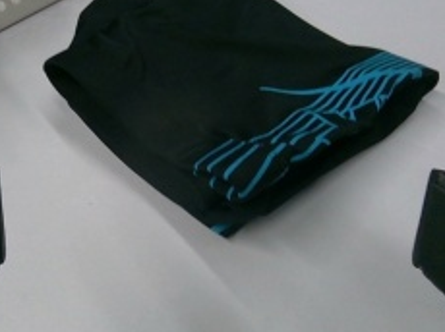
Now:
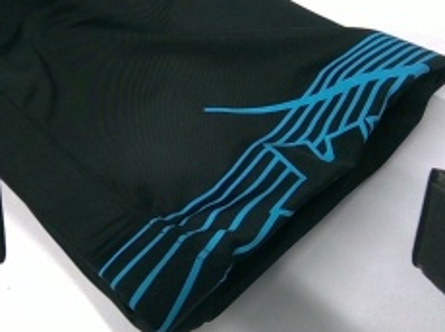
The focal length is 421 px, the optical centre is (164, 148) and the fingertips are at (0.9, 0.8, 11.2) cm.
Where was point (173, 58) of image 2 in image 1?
[236, 53]
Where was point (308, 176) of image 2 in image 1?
[339, 125]
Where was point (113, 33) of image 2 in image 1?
[189, 33]
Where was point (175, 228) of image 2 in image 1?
[248, 143]
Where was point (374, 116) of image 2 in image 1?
[385, 95]
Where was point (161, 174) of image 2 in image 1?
[230, 122]
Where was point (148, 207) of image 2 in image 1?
[224, 135]
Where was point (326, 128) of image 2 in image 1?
[350, 103]
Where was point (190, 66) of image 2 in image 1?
[249, 60]
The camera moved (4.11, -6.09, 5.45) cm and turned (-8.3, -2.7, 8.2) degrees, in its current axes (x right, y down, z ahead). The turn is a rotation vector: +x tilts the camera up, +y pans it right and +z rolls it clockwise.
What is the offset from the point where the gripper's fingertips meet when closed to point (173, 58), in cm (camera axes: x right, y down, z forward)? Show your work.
Same point in image 1: (236, 53)
Lens distortion: small
Corrected for the turn = (236, 53) rotated by (8.3, 2.7, -8.2) degrees = (241, -26)
Shift in y = -26 - 58 = -84 px
Pixels from centre = -26 - 148 = -174 px
Depth = (focal length · move down - pixels from centre · move ahead) / shift = (421 · (-6.09) - (-174) · 5.45) / (-84) = (-2563.89 - (-948.3)) / (-84) = -1615.59 / (-84) = 19.2 cm
Right of the camera = (x - centre x) · depth / focal length = (173 - 164) · 19.2 / 421 = 0.4 cm
Down from the camera = (y - centre y) · depth / focal length = (58 - 148) · 19.2 / 421 = -4.1 cm
From the fingertips = (right, down, depth) - fingertips = (0.4, -4.1, 19.2) - (0.9, 0.8, 11.2) = (-0.5, -4.9, 8.0) cm
Would closing now pinch that exact spot? no
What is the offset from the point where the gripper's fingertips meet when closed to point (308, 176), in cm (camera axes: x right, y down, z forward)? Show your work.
Same point in image 1: (339, 125)
Lens distortion: small
Corrected for the turn = (339, 125) rotated by (8.3, 2.7, -8.2) degrees = (357, 34)
Shift in y = 34 - 176 = -142 px
Pixels from centre = 34 - 148 = -114 px
Depth = (focal length · move down - pixels from centre · move ahead) / shift = (421 · (-6.09) - (-114) · 5.45) / (-142) = (-2563.89 - (-621.3)) / (-142) = -1942.59 / (-142) = 13.7 cm
Right of the camera = (x - centre x) · depth / focal length = (308 - 164) · 13.7 / 421 = 4.7 cm
Down from the camera = (y - centre y) · depth / focal length = (176 - 148) · 13.7 / 421 = 0.9 cm
From the fingertips = (right, down, depth) - fingertips = (4.7, 0.9, 13.7) - (0.9, 0.8, 11.2) = (3.8, 0.1, 2.5) cm
Would closing now pinch that exact spot? no
